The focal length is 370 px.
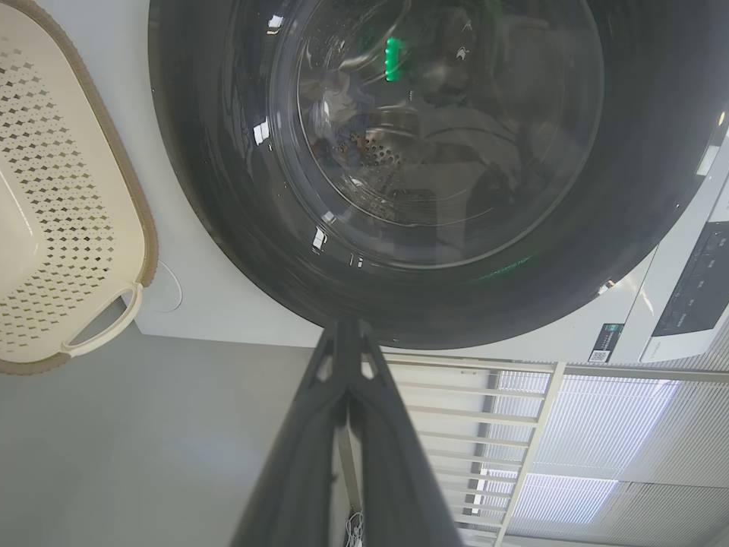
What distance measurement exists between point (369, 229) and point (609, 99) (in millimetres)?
240

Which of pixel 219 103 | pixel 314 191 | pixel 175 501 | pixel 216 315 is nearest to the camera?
pixel 219 103

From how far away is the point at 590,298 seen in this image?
0.360 meters

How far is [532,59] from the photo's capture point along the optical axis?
11.75 inches

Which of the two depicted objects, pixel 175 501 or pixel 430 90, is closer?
pixel 430 90

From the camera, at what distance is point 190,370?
72.1 cm

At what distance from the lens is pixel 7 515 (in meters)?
0.375

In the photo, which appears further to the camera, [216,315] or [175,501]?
[175,501]

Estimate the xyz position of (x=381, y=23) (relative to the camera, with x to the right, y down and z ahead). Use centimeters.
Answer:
(1.5, -21.5, 31.0)

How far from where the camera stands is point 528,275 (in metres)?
0.365

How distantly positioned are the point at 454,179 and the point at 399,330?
0.557ft

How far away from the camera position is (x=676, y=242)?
352 millimetres

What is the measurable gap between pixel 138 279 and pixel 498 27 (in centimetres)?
43.3

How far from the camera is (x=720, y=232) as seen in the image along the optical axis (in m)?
0.343

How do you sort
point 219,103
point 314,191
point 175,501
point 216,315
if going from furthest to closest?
point 175,501 > point 216,315 > point 314,191 > point 219,103

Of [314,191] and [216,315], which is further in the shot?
[216,315]

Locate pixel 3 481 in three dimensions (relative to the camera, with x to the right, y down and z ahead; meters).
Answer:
(-0.389, 0.225, 0.373)

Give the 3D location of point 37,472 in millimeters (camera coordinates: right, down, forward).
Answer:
(-384, 235, 413)

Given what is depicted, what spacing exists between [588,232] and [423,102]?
191 mm

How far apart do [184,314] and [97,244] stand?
0.143 meters

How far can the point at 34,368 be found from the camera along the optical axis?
11.68 inches

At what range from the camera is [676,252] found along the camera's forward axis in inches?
14.11

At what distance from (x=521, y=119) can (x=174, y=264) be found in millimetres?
421
